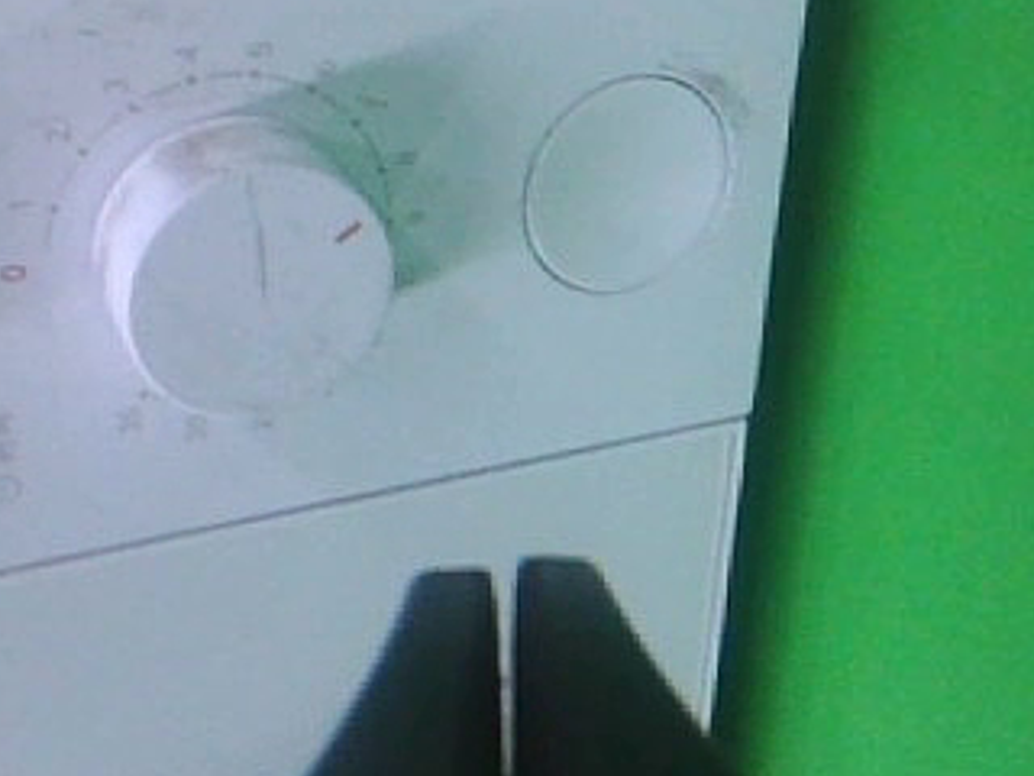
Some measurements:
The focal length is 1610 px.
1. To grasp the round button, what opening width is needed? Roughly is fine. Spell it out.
Four centimetres.
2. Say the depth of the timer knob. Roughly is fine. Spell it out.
Twenty centimetres.
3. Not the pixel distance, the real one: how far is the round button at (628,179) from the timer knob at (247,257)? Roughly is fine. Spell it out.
Seven centimetres.
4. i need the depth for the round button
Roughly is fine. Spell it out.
Twenty-four centimetres.
